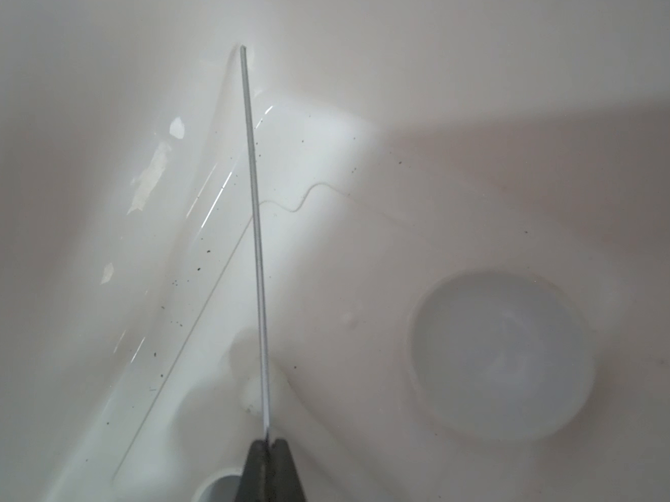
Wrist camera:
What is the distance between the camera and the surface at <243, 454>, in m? 0.163 meters
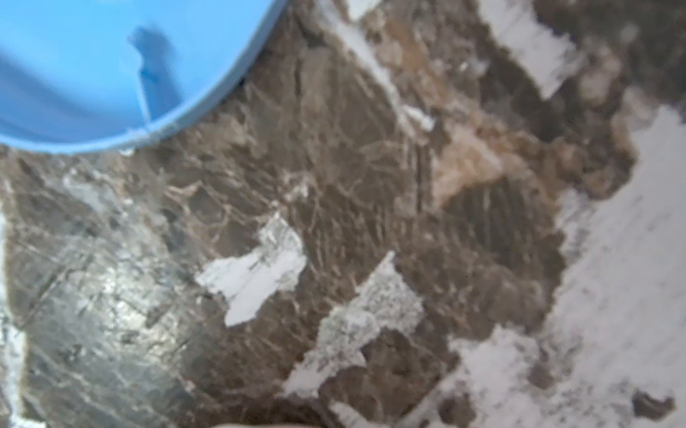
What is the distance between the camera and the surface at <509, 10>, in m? 0.090 meters
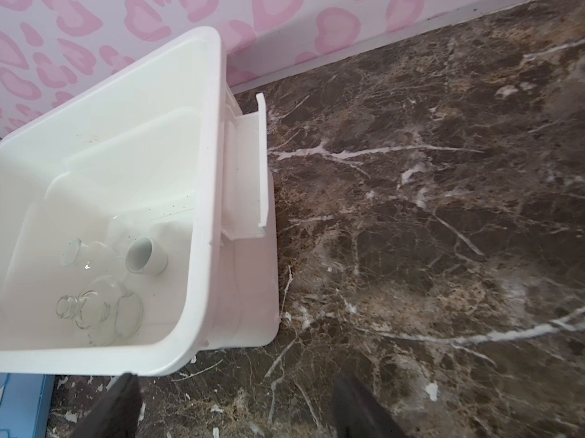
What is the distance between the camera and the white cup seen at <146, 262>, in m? 0.344 meters
